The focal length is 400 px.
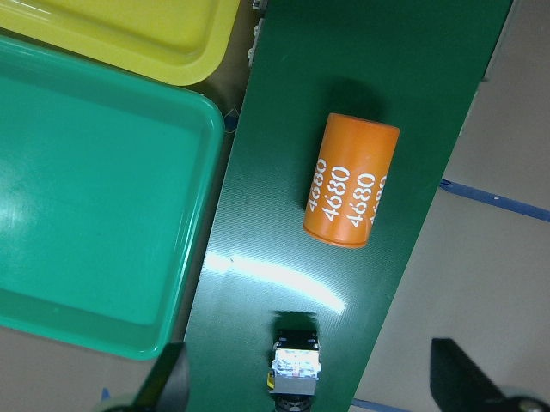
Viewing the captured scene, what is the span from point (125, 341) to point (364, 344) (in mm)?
222

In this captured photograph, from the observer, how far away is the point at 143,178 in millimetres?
352

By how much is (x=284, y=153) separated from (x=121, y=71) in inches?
5.65

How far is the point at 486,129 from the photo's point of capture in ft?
1.13

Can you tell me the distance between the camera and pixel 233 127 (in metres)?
0.34

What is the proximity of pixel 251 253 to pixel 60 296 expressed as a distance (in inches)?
8.35

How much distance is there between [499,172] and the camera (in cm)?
35.4

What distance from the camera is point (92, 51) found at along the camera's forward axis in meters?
0.30

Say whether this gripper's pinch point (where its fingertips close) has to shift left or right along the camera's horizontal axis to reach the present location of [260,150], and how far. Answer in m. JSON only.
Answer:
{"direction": "left", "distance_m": 0.023}

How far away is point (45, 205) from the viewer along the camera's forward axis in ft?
1.18

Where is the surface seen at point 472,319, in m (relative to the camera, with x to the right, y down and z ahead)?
(0.193, 0.112, 0.393)

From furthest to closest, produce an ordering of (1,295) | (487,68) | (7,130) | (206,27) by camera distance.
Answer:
(1,295) > (7,130) > (206,27) > (487,68)

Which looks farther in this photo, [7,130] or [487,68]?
[7,130]

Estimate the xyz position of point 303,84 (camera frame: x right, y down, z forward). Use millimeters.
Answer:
(18, -81, 267)

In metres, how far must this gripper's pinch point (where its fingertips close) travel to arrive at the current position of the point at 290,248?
0.14

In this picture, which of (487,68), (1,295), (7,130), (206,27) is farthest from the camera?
(1,295)

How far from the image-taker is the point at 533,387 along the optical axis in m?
0.42

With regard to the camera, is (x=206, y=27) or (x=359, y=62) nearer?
(x=359, y=62)

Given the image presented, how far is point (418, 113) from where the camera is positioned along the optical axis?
0.887ft

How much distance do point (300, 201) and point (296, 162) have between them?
0.093 feet

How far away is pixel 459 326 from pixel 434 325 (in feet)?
0.08

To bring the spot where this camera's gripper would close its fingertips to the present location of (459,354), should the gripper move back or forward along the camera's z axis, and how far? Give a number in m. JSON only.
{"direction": "back", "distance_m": 0.030}

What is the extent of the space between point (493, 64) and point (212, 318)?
0.888ft

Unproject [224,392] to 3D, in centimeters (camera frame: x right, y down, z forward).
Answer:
(-4.3, 15.6, 33.3)

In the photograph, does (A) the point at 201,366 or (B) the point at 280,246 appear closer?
(B) the point at 280,246

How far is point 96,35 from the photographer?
0.30 m

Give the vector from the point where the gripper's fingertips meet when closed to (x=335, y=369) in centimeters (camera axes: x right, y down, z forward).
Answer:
(3.6, 7.5, 16.3)
